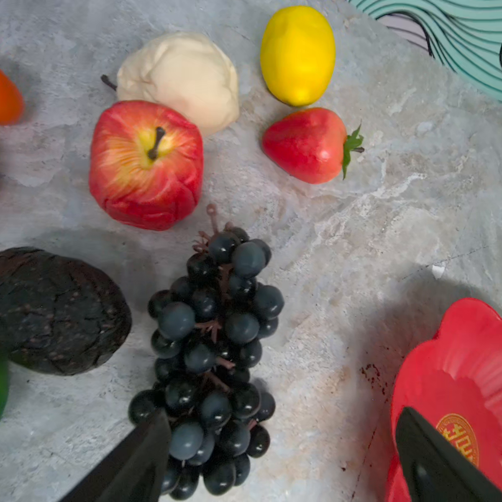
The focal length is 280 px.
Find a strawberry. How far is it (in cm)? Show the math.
Pixel: (306, 142)
Edge pixels: (274, 123), (348, 163)
Apparent size = sqrt((348 - 274)^2 + (163 - 123)^2) = 84 px
Physical size: about 7.2 cm
Distance from the camera = focal length * physical size / apparent size = 280 * 7.2 / 84 = 24.0 cm
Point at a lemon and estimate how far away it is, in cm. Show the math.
Pixel: (298, 44)
Edge pixels: (260, 56), (335, 56)
Apparent size = 335 - 260 = 75 px
Physical size: about 6.7 cm
Distance from the camera = focal length * physical size / apparent size = 280 * 6.7 / 75 = 25.0 cm
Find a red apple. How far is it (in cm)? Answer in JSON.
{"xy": [144, 182], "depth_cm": 15.1}
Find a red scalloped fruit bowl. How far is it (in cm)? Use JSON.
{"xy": [482, 380], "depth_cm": 28.4}
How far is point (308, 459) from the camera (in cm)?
21.1
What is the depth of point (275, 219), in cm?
25.0
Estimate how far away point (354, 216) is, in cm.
28.3
